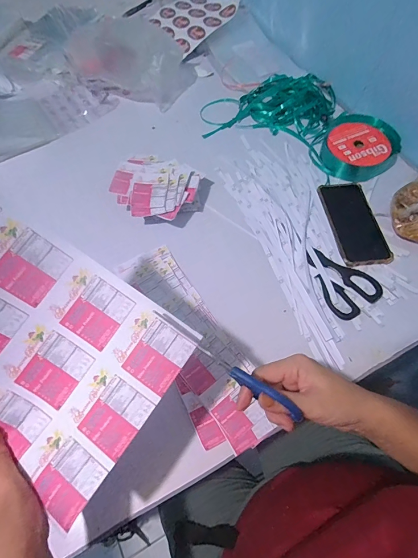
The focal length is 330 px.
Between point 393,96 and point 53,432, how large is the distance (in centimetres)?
77.7

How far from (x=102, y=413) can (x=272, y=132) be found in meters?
0.623

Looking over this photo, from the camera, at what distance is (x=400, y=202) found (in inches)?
21.23

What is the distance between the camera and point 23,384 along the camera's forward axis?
30.6cm

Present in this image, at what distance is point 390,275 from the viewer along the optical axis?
1.675ft

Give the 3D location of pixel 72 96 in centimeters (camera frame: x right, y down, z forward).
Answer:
(-31.2, -41.6, 74.5)

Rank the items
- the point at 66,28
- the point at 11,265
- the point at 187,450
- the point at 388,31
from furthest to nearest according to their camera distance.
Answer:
the point at 66,28
the point at 388,31
the point at 187,450
the point at 11,265

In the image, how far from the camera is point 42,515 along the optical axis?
0.280m

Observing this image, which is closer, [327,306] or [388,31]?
[327,306]

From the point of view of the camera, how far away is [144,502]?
39.1 centimetres

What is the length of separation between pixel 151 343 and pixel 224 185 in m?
0.393

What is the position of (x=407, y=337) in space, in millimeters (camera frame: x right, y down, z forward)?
(285, 84, 468)

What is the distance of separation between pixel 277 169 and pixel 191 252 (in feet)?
0.792

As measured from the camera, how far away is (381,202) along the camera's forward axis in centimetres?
58.2

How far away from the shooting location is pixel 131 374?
31.2cm

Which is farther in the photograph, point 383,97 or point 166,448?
point 383,97

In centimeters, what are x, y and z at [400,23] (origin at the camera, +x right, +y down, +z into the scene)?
(32.4, -43.2, 55.1)

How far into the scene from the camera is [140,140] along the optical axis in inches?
27.50

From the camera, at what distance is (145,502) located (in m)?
0.391

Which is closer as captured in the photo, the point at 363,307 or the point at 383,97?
the point at 363,307

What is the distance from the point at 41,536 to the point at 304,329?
0.375 meters

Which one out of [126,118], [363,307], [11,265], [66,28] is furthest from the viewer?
[66,28]

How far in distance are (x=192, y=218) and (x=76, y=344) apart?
332mm
